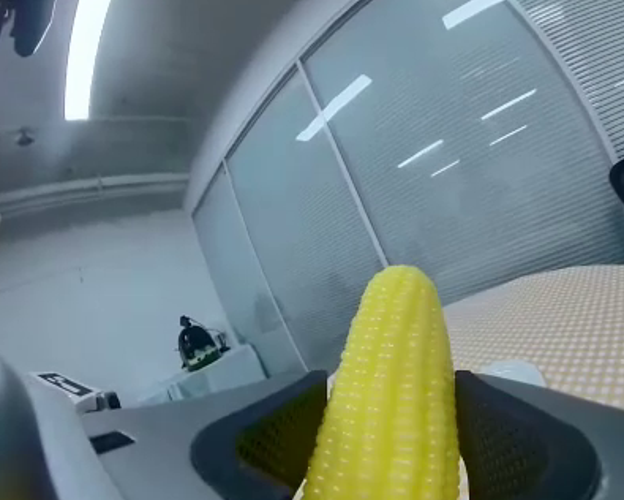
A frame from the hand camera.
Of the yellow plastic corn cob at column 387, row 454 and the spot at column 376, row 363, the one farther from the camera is the spot at column 376, row 363.
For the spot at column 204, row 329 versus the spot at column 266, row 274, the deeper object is the spot at column 204, row 329.
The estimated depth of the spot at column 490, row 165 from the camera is 28.5 in.
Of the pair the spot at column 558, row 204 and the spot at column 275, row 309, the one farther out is the spot at column 275, row 309.
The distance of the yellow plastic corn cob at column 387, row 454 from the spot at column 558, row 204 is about 40.1 in.
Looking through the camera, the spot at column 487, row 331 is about 18.5 in away.
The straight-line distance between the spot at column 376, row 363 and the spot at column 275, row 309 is 75.5 in.
